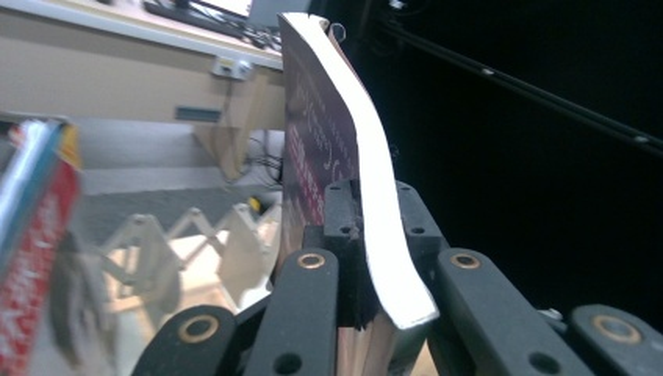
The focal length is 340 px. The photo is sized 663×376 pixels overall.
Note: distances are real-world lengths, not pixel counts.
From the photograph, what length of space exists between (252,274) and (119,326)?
17.4 centimetres

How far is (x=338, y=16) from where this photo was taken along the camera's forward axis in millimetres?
1479

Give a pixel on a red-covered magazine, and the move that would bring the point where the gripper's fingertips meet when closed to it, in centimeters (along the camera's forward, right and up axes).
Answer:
(38, 235), offset (10.4, -20.0, -2.3)

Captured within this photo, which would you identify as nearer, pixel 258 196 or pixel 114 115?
pixel 114 115

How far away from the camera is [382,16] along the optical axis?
1533 mm

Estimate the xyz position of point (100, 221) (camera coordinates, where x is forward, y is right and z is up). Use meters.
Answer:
(1.365, -0.940, -0.136)

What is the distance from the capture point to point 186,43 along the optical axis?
1401 mm

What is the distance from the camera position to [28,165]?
222 mm

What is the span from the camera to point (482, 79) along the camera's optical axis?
125.4cm

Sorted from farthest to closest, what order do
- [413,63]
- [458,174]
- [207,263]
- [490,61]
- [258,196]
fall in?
[258,196] > [413,63] > [458,174] > [490,61] > [207,263]

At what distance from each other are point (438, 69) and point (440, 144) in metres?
0.31

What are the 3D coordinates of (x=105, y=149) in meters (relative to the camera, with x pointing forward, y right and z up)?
(1.761, -1.187, 0.200)

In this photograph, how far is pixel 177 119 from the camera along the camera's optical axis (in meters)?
1.59

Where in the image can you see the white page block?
[376, 165]

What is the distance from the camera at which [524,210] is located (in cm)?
118.2

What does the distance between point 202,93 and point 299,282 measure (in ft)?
5.58

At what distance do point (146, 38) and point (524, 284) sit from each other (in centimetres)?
168.4

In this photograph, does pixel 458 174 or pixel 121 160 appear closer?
pixel 458 174

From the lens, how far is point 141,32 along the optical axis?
1.28 meters
